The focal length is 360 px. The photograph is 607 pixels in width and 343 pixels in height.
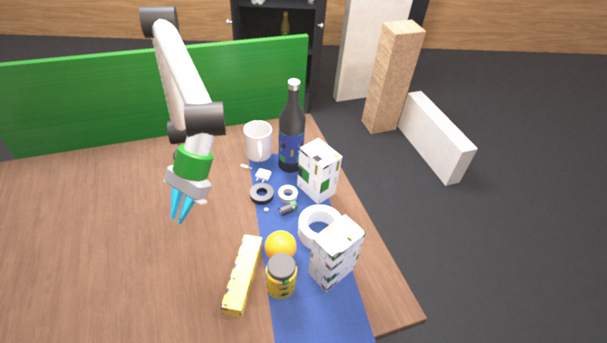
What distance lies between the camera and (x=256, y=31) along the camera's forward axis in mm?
2457

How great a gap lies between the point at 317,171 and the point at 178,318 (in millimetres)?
480

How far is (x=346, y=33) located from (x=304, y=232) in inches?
66.12

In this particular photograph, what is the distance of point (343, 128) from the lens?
238.2 cm

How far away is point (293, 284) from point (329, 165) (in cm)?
31.7

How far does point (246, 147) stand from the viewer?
1130 millimetres

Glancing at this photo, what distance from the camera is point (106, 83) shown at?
3.695 ft

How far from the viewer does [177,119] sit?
3.249ft

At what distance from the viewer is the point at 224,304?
0.781m

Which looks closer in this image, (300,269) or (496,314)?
(300,269)

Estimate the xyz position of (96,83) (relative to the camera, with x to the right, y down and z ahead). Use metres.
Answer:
(-0.639, -0.271, 1.117)

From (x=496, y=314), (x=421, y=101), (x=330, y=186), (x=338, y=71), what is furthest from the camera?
(x=338, y=71)

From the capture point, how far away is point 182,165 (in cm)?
72.9

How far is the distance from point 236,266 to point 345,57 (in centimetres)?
183.4

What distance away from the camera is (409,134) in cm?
231.4

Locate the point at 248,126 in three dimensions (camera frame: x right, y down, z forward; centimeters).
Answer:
(-17.2, -14.2, 113.0)

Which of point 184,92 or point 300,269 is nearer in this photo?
point 184,92

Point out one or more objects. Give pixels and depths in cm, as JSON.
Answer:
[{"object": "bottle", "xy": [291, 130], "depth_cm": 100.1}, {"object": "plug", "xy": [263, 175], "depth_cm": 108.9}, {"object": "battery", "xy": [288, 209], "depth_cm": 99.3}, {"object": "mug", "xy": [258, 143], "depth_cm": 108.3}]
